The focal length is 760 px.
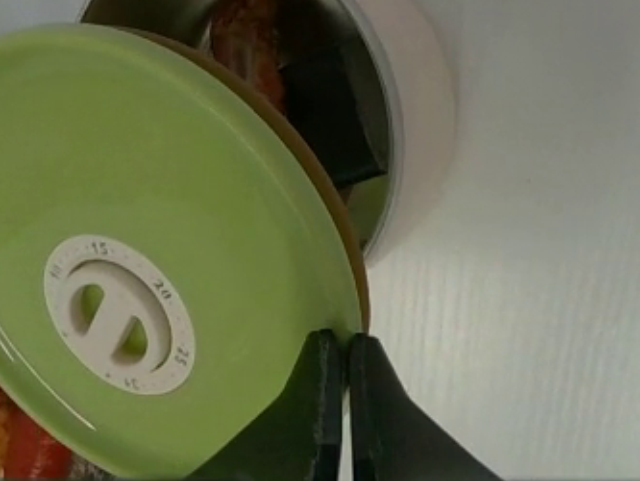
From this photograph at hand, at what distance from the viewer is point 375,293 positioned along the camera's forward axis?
0.919 feet

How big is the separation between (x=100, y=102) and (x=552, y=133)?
0.148 metres

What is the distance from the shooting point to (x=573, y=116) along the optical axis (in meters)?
0.233

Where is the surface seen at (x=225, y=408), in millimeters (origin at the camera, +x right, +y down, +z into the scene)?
(-21, 38, 168)

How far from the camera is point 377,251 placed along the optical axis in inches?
8.16

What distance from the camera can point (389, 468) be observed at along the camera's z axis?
81mm

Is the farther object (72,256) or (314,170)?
(72,256)

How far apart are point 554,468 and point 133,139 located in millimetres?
196

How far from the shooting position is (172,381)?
173 mm

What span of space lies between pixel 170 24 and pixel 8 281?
0.109 meters

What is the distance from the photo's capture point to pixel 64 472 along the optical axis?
13.85 inches

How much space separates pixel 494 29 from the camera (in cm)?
23.7

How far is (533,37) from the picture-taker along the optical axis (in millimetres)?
233

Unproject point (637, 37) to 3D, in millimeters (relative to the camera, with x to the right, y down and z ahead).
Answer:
(94, -60, 220)

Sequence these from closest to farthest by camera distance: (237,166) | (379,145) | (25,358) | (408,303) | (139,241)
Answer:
1. (237,166)
2. (139,241)
3. (25,358)
4. (379,145)
5. (408,303)

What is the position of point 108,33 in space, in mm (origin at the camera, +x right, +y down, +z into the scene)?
(-39, -38, 140)

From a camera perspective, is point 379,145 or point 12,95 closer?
point 12,95

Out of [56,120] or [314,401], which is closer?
[314,401]

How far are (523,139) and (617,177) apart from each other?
0.032m

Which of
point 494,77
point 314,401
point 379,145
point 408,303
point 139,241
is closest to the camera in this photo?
point 314,401

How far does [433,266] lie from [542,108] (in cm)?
6.7

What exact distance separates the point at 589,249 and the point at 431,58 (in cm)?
8.0

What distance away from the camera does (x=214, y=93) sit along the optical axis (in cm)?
13.5
